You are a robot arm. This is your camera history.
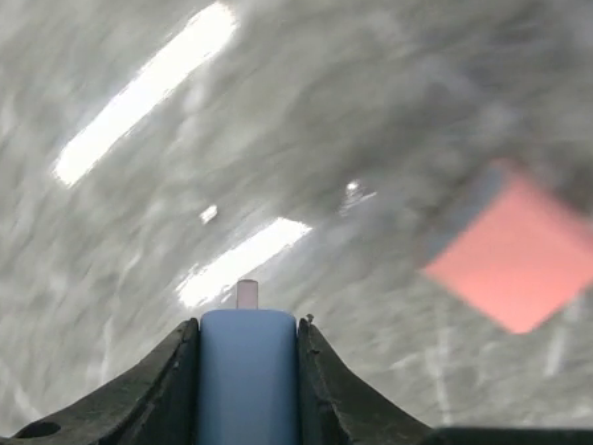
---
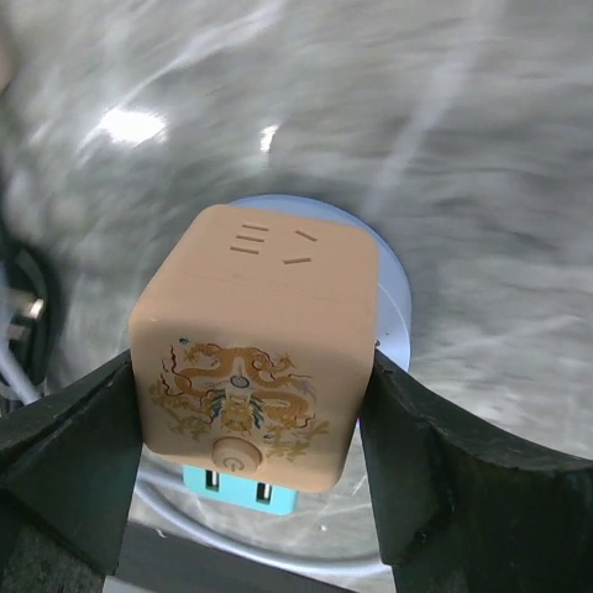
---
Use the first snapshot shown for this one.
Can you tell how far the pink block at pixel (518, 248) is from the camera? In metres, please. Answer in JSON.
{"result_m": 0.16}
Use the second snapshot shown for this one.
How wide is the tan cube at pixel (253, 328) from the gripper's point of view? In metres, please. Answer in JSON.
{"result_m": 0.05}
